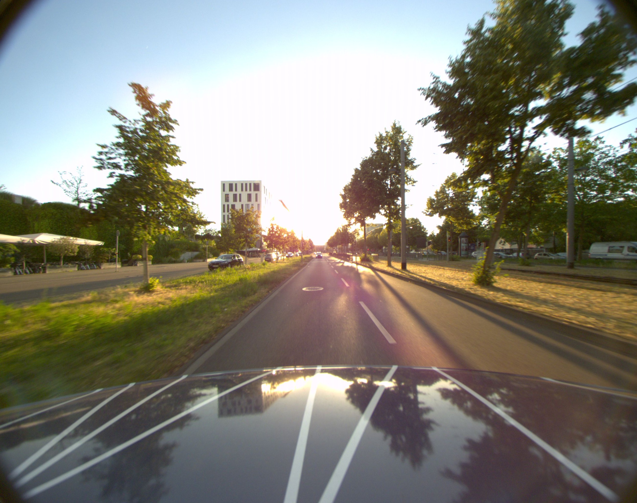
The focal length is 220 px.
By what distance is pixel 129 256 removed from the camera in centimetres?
2571

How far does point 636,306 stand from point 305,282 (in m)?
10.9

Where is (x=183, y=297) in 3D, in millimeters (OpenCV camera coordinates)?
(-4644, 1497, 7635)

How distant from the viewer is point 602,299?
6.48 meters

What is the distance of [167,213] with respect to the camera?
7.71 metres

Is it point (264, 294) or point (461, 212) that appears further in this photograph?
point (461, 212)

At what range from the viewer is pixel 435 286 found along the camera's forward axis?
8664 mm

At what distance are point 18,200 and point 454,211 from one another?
48.0m

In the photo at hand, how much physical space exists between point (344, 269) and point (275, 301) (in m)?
13.3

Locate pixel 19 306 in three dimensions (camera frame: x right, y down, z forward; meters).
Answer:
(-9.54, 1.66, 7.10)

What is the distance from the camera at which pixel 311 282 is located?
39.2 ft

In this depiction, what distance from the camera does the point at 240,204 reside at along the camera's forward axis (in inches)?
2907

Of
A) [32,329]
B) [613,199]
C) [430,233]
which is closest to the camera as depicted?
[32,329]

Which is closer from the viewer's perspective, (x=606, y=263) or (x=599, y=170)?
(x=606, y=263)

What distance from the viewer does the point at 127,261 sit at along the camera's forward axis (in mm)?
26113

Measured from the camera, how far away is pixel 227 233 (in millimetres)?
44977

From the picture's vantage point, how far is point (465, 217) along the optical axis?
25.7m

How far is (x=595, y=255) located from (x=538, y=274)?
22.9 metres

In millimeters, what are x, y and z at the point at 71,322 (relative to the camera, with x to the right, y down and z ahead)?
(-5435, 1495, 4894)

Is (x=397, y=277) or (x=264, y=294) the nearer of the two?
(x=264, y=294)

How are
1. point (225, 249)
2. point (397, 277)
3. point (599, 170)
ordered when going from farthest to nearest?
1. point (225, 249)
2. point (599, 170)
3. point (397, 277)

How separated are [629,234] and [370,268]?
141ft

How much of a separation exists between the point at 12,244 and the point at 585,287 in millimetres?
31082
